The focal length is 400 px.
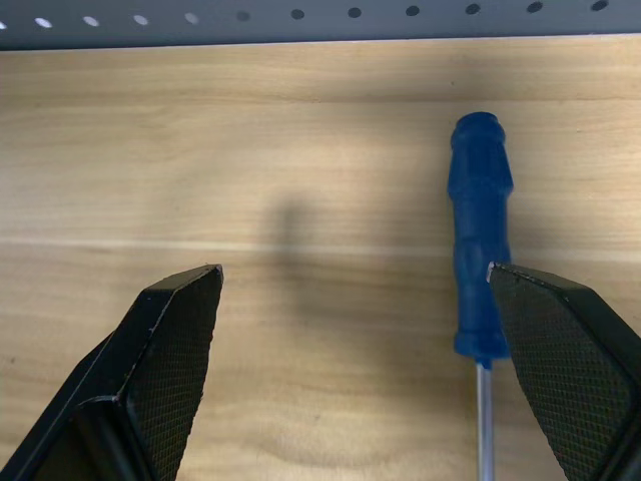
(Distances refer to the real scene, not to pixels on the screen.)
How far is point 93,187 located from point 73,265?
0.036m

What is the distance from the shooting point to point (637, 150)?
0.490 feet

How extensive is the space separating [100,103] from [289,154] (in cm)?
10.2

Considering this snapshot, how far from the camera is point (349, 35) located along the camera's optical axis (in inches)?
7.57

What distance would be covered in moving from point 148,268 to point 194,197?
0.113 ft

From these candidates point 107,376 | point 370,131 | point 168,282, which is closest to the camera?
point 107,376

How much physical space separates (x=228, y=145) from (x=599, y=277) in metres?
0.153

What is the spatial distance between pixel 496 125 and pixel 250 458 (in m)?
0.144

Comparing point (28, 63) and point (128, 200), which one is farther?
point (28, 63)

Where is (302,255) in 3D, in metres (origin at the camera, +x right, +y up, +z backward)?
(-0.007, -0.005, -0.152)

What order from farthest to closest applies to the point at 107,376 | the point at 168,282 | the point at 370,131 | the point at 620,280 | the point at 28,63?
the point at 28,63
the point at 370,131
the point at 620,280
the point at 168,282
the point at 107,376

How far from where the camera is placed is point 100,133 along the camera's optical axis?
0.185m

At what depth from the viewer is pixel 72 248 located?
6.64 inches

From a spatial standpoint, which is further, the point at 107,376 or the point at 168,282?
the point at 168,282

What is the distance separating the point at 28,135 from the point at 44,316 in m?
0.091

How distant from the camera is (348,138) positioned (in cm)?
16.5

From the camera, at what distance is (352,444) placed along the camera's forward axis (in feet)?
0.422

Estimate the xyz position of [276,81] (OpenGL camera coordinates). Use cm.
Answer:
(-2.0, 7.3, -17.9)

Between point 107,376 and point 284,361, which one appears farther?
point 284,361

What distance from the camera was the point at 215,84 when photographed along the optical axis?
0.184m

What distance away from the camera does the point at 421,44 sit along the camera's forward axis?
0.177 m

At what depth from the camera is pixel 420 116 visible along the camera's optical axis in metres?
0.164

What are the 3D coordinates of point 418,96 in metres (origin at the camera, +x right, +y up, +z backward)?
(0.042, 0.062, -0.167)
